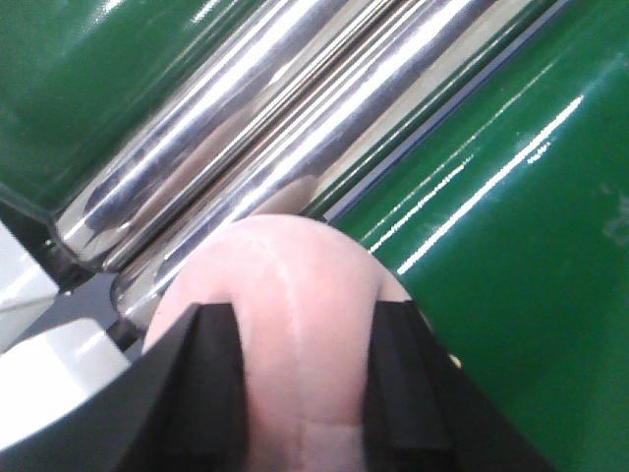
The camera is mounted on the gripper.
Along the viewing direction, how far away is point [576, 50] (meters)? 0.17
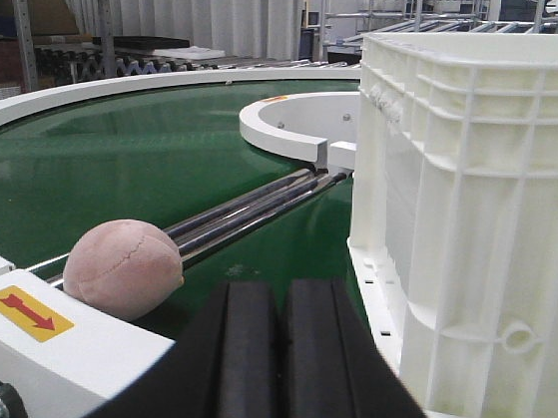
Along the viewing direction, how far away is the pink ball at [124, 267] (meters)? 0.37
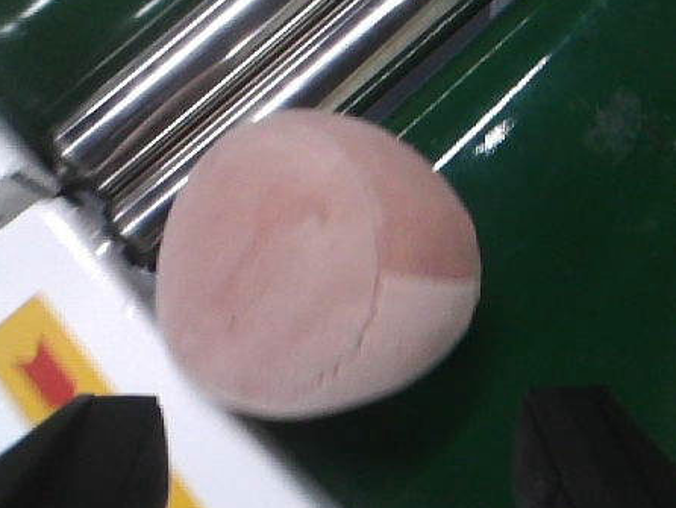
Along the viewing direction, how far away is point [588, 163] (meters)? 0.27
